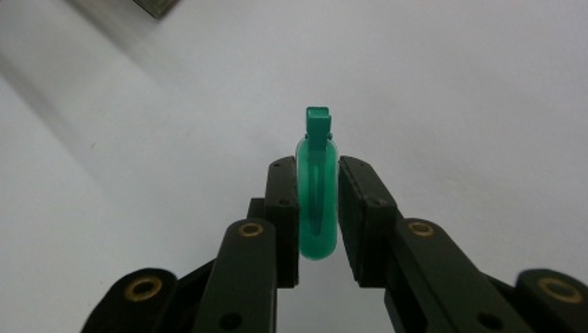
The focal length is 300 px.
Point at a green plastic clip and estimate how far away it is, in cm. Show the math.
Position in the image: (316, 149)
Opposite edges: (316, 107), (316, 258)
Span in pixels = 258 − 107 = 151 px
Real span ≈ 4.8 cm
Depth = focal length × real span ÷ span in pixels = 300 × 4.8 ÷ 151 = 9.5 cm
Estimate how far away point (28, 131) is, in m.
0.199
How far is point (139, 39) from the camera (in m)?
0.196
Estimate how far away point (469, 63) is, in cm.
16.0
